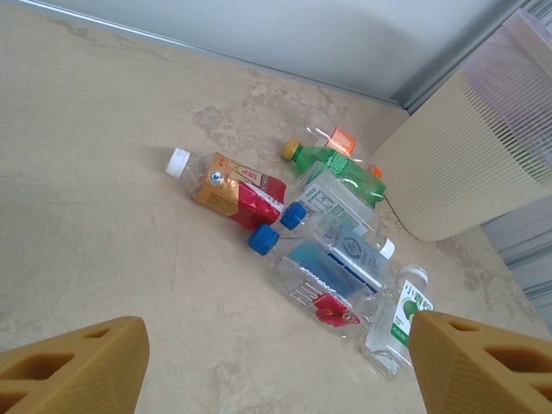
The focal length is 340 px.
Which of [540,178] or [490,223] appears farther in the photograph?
[490,223]

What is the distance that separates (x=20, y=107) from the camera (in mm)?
329

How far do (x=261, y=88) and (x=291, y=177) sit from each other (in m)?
0.19

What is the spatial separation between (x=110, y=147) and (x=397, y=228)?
456 mm

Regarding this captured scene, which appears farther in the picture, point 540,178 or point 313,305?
point 540,178

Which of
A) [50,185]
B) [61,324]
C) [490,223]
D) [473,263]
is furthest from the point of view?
[490,223]

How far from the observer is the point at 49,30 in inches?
15.74

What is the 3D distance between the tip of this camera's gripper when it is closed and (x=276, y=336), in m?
0.27

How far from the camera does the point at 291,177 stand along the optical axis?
1.634 ft

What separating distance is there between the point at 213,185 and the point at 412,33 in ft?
2.34

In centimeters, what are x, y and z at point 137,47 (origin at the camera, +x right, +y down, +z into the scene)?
(-18.9, -22.0, 46.7)

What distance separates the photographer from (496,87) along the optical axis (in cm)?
45.1

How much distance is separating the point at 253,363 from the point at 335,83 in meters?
0.73

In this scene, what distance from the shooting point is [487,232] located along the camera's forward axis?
2.707 ft

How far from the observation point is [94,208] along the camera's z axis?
31.6 centimetres

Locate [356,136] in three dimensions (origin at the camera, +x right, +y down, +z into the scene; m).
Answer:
(0.169, -0.137, 0.675)

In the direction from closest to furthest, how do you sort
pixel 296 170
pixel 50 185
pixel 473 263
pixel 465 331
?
pixel 465 331 → pixel 50 185 → pixel 296 170 → pixel 473 263

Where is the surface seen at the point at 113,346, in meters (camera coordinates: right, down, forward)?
(-0.036, 0.032, 0.076)

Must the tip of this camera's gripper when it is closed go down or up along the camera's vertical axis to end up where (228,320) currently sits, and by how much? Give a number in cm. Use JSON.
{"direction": "down", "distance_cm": 7.9}

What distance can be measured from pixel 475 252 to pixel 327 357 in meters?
0.49

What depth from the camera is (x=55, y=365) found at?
0.07 meters

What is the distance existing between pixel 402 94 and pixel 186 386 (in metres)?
0.98

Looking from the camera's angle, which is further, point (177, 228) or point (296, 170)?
point (296, 170)

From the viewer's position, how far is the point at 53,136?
332 mm

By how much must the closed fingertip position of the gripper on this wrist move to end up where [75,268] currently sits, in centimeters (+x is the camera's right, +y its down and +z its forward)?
(-16.6, 1.9, 18.6)

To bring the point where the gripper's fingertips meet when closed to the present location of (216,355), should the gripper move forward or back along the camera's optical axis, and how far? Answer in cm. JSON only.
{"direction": "forward", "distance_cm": 21.1}

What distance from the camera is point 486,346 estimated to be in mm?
69
